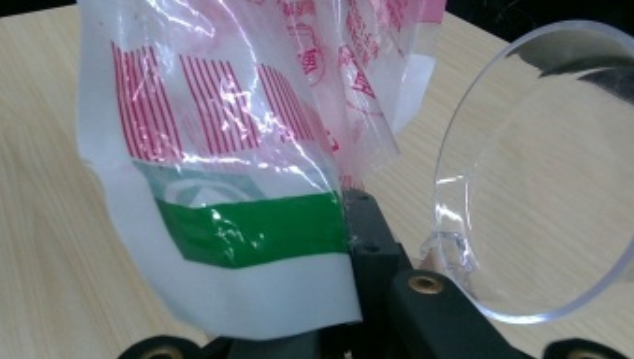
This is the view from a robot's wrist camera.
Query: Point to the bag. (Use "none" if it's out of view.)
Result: 230,139
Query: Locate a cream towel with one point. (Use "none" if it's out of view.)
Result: none
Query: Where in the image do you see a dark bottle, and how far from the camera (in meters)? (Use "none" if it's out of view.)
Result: none
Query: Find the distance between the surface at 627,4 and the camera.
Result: Approximately 1.707 m.
